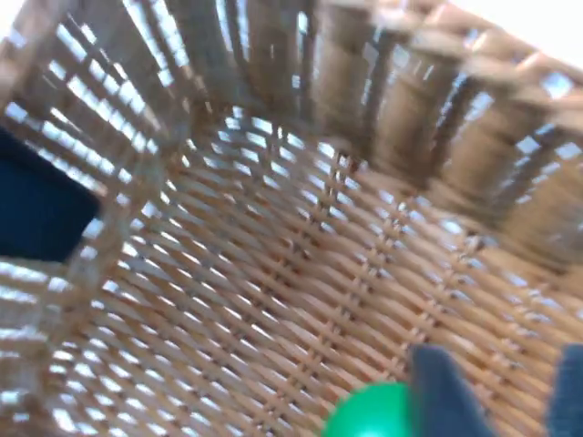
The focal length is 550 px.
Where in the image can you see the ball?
(370, 414)

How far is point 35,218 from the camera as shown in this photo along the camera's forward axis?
0.523 feet

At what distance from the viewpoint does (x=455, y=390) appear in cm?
9.7

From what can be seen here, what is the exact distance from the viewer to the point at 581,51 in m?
0.265

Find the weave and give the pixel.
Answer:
[272,272]
